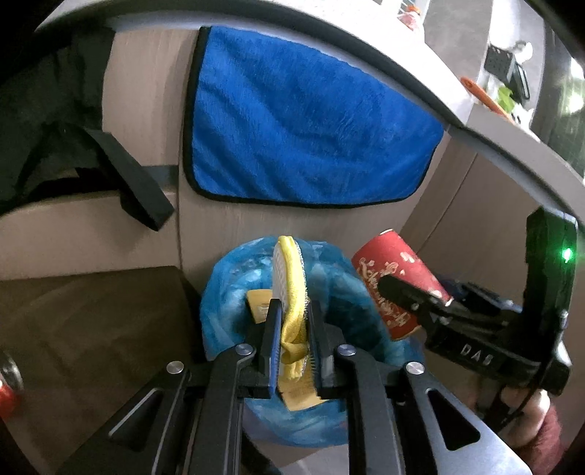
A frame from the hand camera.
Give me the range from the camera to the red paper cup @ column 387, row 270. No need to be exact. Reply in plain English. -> Close to 0.17 m.
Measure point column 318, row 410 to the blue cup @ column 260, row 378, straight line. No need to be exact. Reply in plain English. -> The camera can't see the blue cup from here.
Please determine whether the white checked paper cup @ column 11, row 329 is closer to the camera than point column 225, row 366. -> There isn't a white checked paper cup in this view.
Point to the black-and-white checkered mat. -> I don't see a black-and-white checkered mat.
